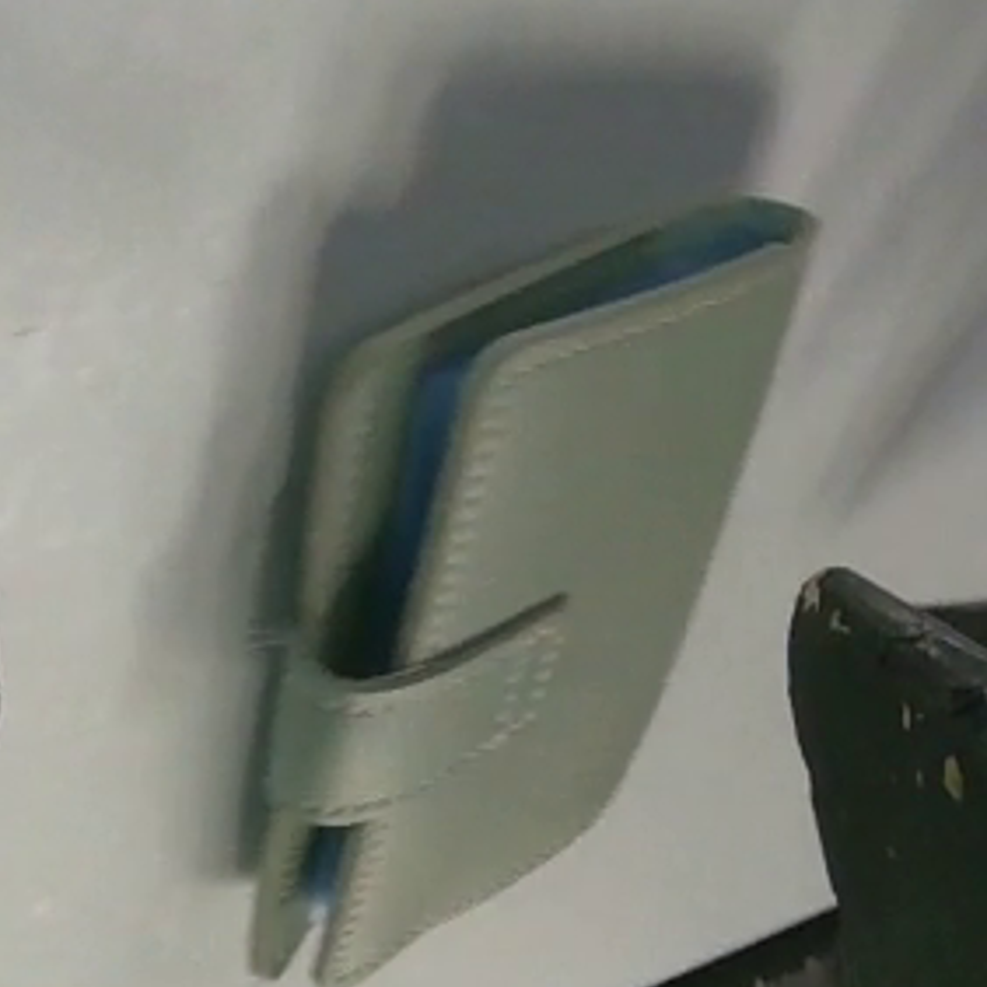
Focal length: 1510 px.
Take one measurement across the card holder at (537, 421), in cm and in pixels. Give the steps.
True span ≈ 10.5 cm
Edges: (351, 981), (598, 241)
Apparent span = sqrt((598 - 351)^2 + (981 - 241)^2) = 780 px
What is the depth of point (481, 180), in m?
0.169
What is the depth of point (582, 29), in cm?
16.7
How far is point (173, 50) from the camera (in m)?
0.133
